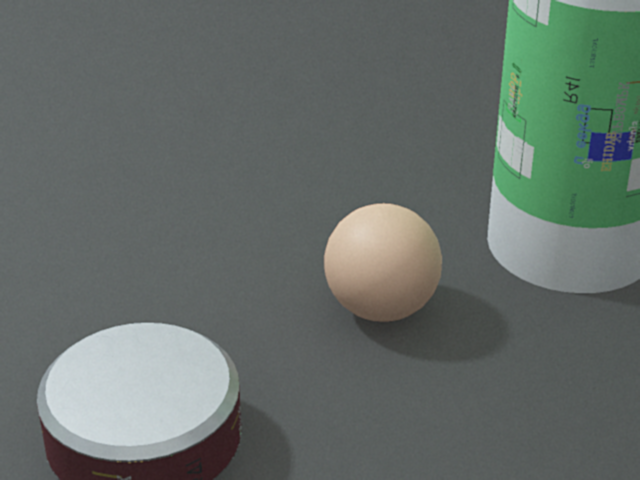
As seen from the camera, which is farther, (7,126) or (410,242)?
(7,126)

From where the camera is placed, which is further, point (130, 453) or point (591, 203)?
point (591, 203)

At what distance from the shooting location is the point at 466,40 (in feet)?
2.88

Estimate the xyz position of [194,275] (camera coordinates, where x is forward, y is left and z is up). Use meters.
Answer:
(0.664, 0.064, -0.018)

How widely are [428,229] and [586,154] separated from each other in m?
0.08

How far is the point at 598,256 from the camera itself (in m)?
0.64

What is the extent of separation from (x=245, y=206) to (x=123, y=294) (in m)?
0.10

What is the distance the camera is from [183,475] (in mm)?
527

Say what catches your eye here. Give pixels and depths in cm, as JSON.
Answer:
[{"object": "can", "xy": [141, 406], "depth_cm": 53.3}]

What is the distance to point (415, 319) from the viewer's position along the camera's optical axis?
63.5cm

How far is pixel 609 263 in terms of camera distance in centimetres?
64.2

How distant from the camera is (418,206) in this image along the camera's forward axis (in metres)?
0.71

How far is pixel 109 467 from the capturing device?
0.52 metres

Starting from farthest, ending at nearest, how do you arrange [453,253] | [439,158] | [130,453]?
[439,158], [453,253], [130,453]

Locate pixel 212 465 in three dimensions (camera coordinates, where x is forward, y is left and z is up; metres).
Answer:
(0.537, 0.045, -0.093)

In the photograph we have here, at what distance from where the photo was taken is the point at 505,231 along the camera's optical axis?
65.8 cm

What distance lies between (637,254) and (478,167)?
130 millimetres

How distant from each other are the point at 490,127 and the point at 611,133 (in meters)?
0.19
